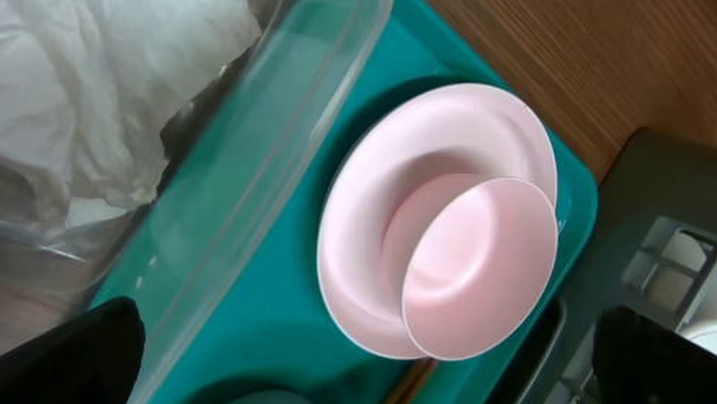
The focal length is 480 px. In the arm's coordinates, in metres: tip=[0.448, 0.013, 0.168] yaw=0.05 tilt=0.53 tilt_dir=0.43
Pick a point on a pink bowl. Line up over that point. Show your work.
Pink bowl: pixel (480, 267)
Spot straight below the gripper: (257, 201)
Gap right in the picture: about 0.179 m
Gap up in the picture: about -0.108 m
Picture right, in the arm's axes = (cos(yaw), sin(yaw)) = (cos(0.05), sin(0.05)) = (0.999, 0.050)
Picture up, in the arm's axes = (-sin(yaw), cos(yaw)) = (-0.050, 0.999)
Move = gap right * picture right + gap up * picture up = 0.179 * (0.999, 0.050) + (-0.108) * (-0.050, 0.999) = (0.184, -0.099) m
Target = tip + move = (0.448, 0.013) + (0.184, -0.099) = (0.632, -0.086) m
Distance to move = sqrt(0.184^2 + (-0.099)^2) = 0.209 m
Lined up before the move (within 0.02 m)? 0.209 >= 0.02, so no
